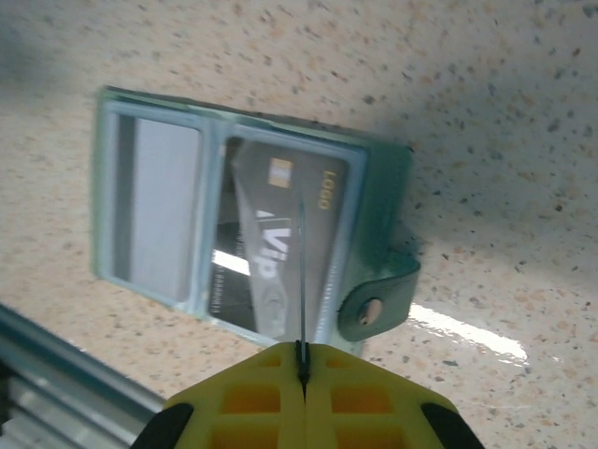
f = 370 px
what depth is the point at (379, 216) at
(in metres) Round it.
0.14

I need to know which is nearer the camera, the point at (474, 170) or the point at (46, 253).
point at (474, 170)

I'd like the distance from the camera to the round snap @ (374, 310). (in metres) Round it.
0.12

Where along the depth axis is the point at (447, 296), counting from the camera (metres)? Round it.
0.14

Could you estimate how far the point at (20, 61) is from the camera (metres)? Round it.
0.20

Estimate depth: the point at (571, 433). (in metres) Round it.
0.14

